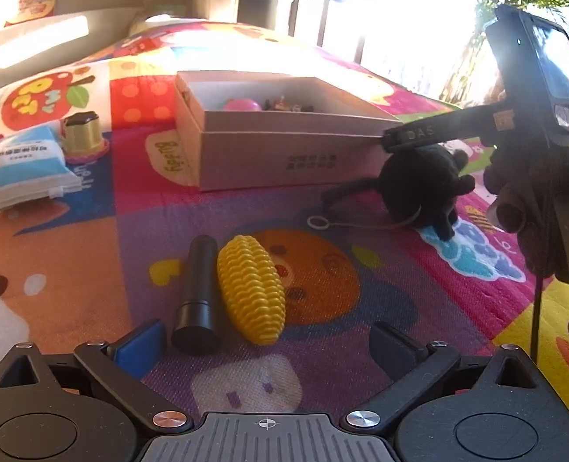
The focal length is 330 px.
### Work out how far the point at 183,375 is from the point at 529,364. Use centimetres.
13.7 centimetres

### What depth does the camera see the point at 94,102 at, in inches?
13.8 inches

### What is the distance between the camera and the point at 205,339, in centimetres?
13.7 centimetres

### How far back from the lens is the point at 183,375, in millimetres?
134 millimetres

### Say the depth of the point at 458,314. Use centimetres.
19.4 centimetres

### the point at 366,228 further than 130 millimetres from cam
Yes

